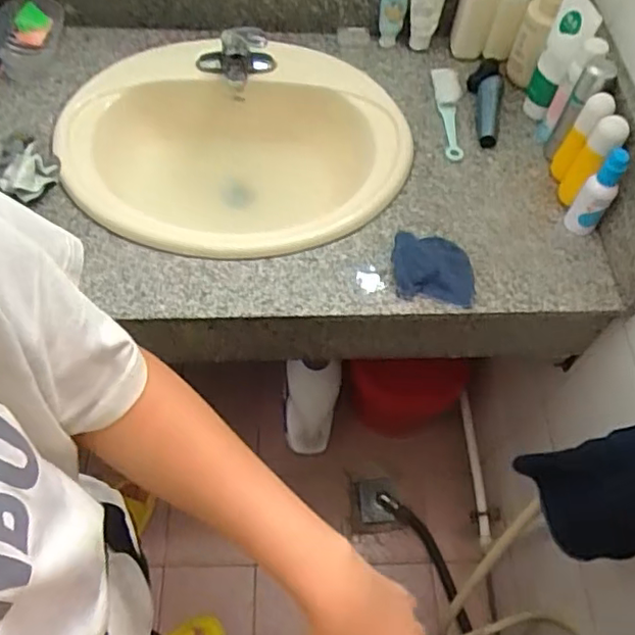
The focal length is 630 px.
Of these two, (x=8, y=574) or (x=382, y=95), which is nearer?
(x=8, y=574)

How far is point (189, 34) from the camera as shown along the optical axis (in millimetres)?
1137

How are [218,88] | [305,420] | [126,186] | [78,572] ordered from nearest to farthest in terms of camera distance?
[78,572] → [218,88] → [126,186] → [305,420]

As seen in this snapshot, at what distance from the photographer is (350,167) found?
1023 millimetres

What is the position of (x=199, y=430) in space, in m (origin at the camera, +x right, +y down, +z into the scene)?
(-0.085, 0.081, 0.450)

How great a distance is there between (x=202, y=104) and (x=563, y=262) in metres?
0.642

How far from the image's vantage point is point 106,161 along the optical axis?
3.779 feet

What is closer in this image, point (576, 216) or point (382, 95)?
point (576, 216)

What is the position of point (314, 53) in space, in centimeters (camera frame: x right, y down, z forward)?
(-0.5, -48.4, 114.7)

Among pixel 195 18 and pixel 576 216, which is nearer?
pixel 576 216

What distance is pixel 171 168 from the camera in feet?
3.715

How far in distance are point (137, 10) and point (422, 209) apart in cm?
63.4

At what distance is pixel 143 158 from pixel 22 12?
301 mm

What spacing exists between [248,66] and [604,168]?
1.938 feet

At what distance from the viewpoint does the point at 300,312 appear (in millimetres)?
836

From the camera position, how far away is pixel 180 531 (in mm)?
1475

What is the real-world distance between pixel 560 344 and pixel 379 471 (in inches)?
29.45

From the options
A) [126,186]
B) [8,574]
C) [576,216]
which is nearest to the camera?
[8,574]

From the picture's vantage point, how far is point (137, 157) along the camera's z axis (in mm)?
1142

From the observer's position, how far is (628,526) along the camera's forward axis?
74.4 cm

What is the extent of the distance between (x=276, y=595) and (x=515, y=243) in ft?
3.134

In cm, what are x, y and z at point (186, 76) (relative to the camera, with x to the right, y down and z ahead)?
(-22.6, -41.5, 107.7)

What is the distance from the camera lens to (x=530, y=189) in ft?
3.257
